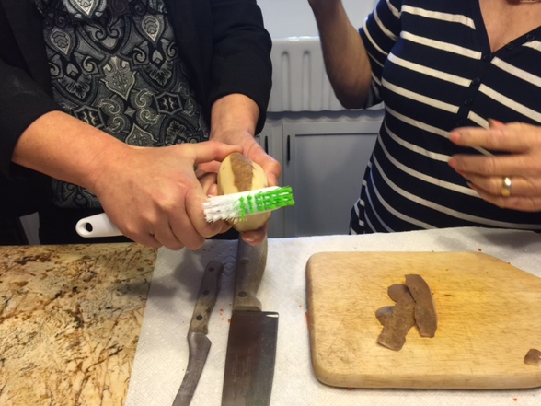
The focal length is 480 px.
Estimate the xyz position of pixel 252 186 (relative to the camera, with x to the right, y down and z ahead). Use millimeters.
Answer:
(-26, -24, 678)

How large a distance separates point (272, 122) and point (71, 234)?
80cm

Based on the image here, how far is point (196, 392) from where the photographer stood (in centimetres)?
68

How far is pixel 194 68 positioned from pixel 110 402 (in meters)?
0.62

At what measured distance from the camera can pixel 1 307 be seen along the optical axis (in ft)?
2.68

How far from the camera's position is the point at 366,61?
1.12 metres

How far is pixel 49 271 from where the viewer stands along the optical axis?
0.88m

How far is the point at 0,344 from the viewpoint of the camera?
76 centimetres

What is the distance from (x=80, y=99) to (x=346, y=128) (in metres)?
0.97

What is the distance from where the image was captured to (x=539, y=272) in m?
0.87

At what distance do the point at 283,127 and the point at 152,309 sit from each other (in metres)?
0.98

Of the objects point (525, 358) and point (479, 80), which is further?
point (479, 80)

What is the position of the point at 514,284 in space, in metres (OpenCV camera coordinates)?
(0.42, 0.14, 0.81)

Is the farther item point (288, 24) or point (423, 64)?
point (288, 24)

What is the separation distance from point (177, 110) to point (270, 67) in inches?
8.5

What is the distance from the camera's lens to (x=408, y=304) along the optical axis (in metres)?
0.75

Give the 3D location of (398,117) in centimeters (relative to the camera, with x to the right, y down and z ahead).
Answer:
(27, -18, 101)

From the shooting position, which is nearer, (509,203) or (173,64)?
(509,203)

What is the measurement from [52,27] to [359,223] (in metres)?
0.80

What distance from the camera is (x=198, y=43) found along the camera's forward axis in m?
0.93

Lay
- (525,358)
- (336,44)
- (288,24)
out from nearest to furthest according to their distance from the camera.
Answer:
1. (525,358)
2. (336,44)
3. (288,24)

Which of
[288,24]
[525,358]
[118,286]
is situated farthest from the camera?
[288,24]

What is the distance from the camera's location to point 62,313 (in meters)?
0.80
